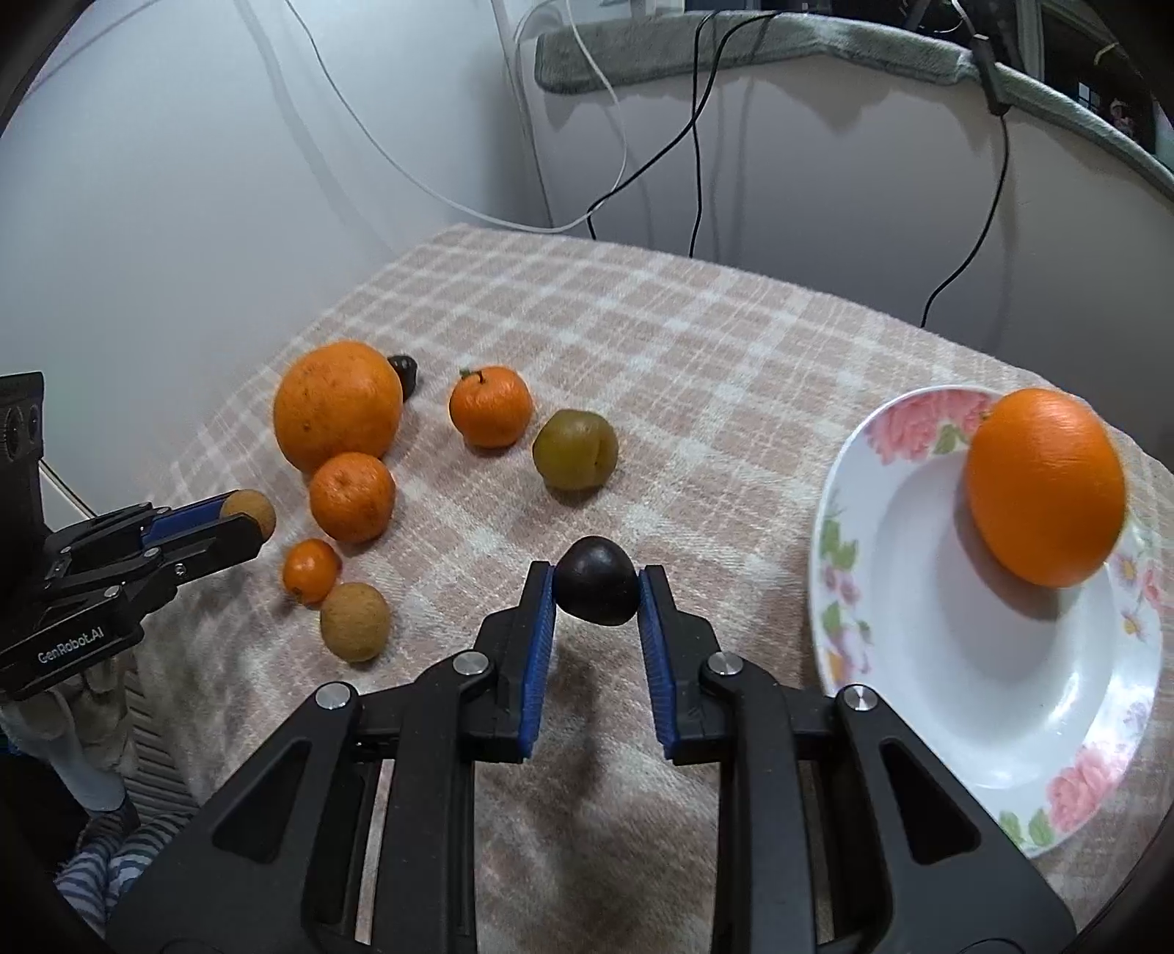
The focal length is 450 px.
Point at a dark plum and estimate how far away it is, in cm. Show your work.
Location: (595, 580)
Edges: (585, 621), (611, 541)
Apparent size = sqrt((611 - 585)**2 + (621 - 541)**2) = 84 px
True size ~ 2.2 cm
Distance from the camera = focal length * true size / apparent size = 450 * 2.2 / 84 = 11.8 cm
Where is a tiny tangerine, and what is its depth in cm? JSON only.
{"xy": [312, 569], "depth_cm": 15.7}
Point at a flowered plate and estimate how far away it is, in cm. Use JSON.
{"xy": [954, 661], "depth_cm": 10.5}
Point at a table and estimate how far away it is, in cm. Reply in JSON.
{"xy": [661, 331], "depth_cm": 24.0}
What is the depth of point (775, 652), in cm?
12.9
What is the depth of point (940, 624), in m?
0.115
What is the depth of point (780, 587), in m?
0.143
